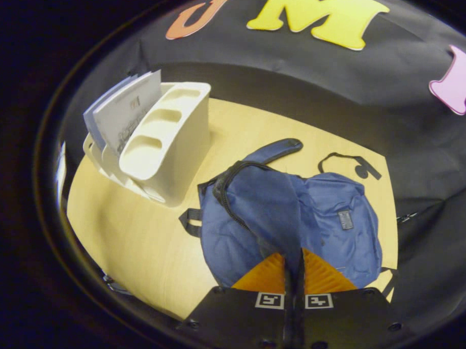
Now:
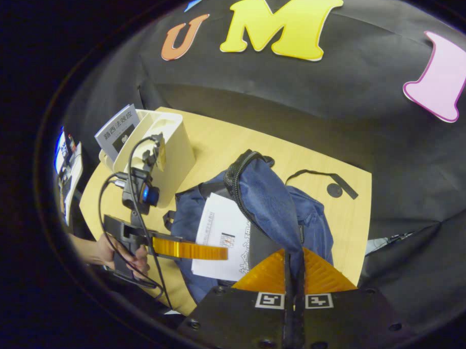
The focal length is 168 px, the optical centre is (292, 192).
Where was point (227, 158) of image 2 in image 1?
[250, 142]
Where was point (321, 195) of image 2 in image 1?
[353, 177]
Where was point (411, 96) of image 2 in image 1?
[434, 92]
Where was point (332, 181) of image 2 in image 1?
[357, 163]
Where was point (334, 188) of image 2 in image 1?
[361, 170]
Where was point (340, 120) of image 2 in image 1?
[369, 106]
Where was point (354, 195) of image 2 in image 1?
[378, 176]
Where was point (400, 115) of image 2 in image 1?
[419, 105]
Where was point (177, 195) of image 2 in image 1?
[201, 187]
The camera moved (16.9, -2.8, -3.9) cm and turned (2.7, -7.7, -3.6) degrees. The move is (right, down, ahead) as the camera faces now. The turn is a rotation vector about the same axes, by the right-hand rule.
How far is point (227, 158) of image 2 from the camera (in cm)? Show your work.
In image 1: (250, 142)
Lens distortion: too large to triangulate
Depth by eye ≈ 53.2 cm
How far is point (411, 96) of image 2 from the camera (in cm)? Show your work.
In image 1: (434, 92)
Lens distortion: too large to triangulate
Depth by eye ≈ 24.6 cm
